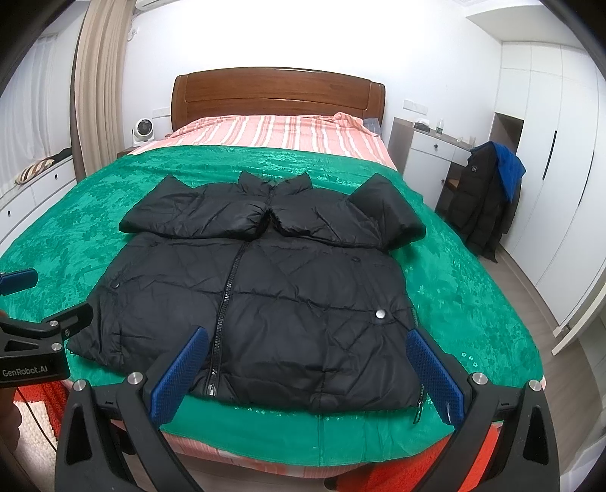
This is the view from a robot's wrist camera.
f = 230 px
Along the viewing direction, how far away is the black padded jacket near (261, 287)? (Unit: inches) 9.9
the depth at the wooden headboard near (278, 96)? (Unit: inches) 61.0
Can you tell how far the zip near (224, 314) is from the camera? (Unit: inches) 8.8
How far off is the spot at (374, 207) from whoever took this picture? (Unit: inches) 16.4
